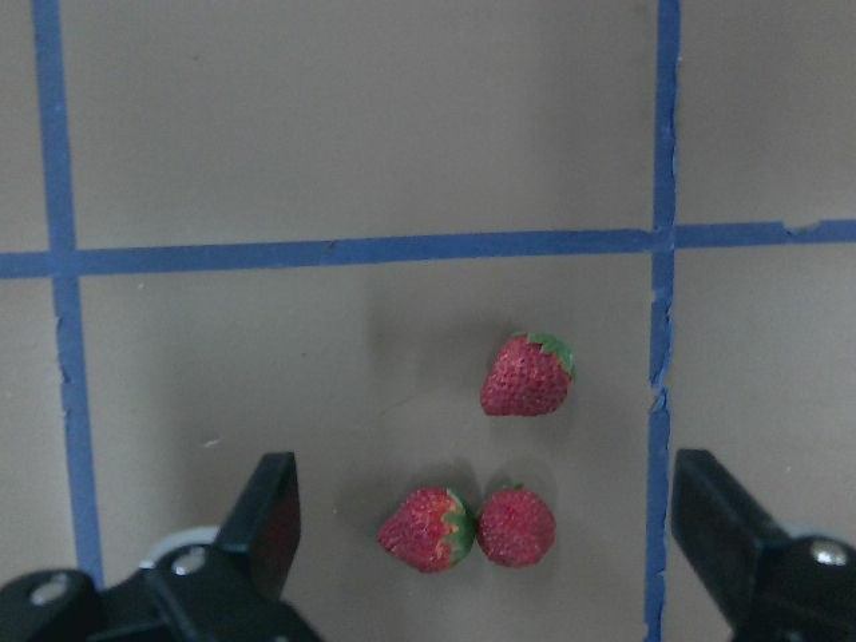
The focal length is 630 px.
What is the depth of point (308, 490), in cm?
25.8
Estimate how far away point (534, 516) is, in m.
0.245
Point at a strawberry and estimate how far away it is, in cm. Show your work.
Pixel: (532, 373)
Edge pixels: (488, 374), (574, 374)
Span in pixels = 574 - 488 = 86 px
Real span ≈ 3.3 cm
Depth = focal length × real span / span in pixels = 630 × 3.3 / 86 = 24.2 cm
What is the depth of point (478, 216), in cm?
25.2
